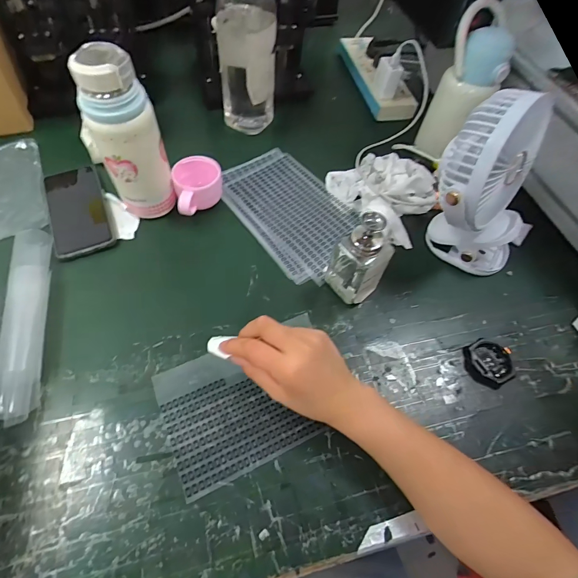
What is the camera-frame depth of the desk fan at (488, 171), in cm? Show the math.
Edges: (505, 88), (469, 274)
Physical size parallel to the image plane ≈ 22.9 cm
Apparent size = sqrt((505 - 469)^2 + (274 - 88)^2) = 189 px
Focal length ≈ 350 px
Depth = focal length * physical size / apparent size = 350 * 22.9 / 189 = 42.4 cm
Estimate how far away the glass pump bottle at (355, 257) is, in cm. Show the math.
Edges: (382, 215), (339, 298)
Physical size parallel to the image plane ≈ 11.0 cm
Apparent size = sqrt((382 - 339)^2 + (298 - 215)^2) = 93 px
Depth = focal length * physical size / apparent size = 350 * 11.0 / 93 = 41.4 cm
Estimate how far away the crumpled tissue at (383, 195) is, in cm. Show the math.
Edges: (325, 176), (412, 246)
Physical size parallel to the image plane ≈ 16.8 cm
Apparent size = sqrt((412 - 325)^2 + (246 - 176)^2) = 112 px
Depth = focal length * physical size / apparent size = 350 * 16.8 / 112 = 52.5 cm
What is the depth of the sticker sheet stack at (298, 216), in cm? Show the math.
Edges: (224, 170), (328, 264)
Physical size parallel to the image plane ≈ 20.7 cm
Apparent size = sqrt((328 - 224)^2 + (264 - 170)^2) = 140 px
Depth = focal length * physical size / apparent size = 350 * 20.7 / 140 = 51.8 cm
